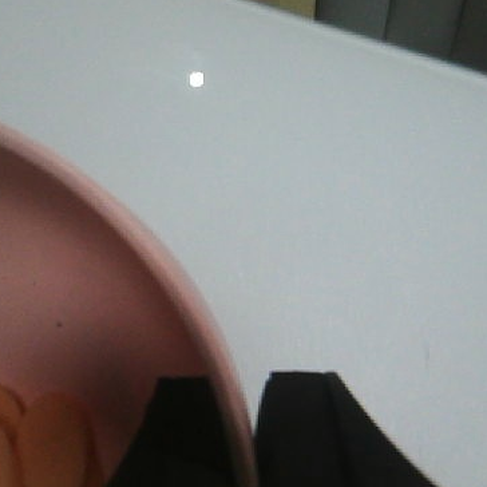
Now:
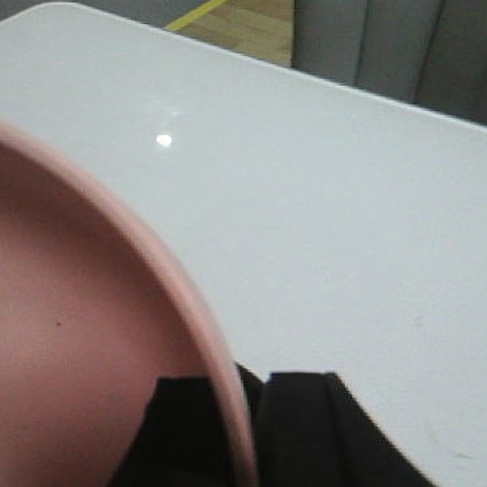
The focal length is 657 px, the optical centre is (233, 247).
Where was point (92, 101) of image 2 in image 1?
[86, 66]
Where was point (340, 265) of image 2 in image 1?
[354, 266]
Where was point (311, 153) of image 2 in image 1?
[327, 125]
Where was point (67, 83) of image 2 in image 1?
[59, 46]
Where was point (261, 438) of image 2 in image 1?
on the gripper
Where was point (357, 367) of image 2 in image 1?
hidden
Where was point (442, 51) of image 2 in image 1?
out of view
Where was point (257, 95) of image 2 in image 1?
[269, 55]
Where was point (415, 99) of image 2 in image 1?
[457, 40]
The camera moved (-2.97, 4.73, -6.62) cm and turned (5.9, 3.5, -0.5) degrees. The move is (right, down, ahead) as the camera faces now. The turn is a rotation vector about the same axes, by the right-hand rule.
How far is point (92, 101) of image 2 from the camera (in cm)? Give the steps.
Same point in image 1: (86, 66)
Lens distortion: small
Without the rotation = (86, 66) rotated by (-5.9, -3.5, 0.5) degrees = (48, 133)
Disparity in x = 48 - 92 = -44 px
Pixels from centre = 48 - 233 = -185 px
Depth = (focal length * move right - pixels from centre * move ahead) / disparity = (657 * (-2.97) - (-185) * (-6.62)) / (-44) = (-1951.29 - 1224.7) / (-44) = -3175.99 / (-44) = 72.2 cm
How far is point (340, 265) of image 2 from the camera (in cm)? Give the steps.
Same point in image 1: (354, 266)
Lens distortion: small
Without the rotation = (354, 266) rotated by (-5.9, -3.5, 0.5) degrees = (313, 335)
Disparity in y = 335 - 265 = 70 px
Pixels from centre = 335 - 247 = 88 px
Depth = (focal length * move down - pixels from centre * move ahead) / disparity = (657 * 4.73 - 88 * (-6.62)) / 70 = (3107.61 - (-582.56)) / 70 = 3690.17 / 70 = 52.7 cm
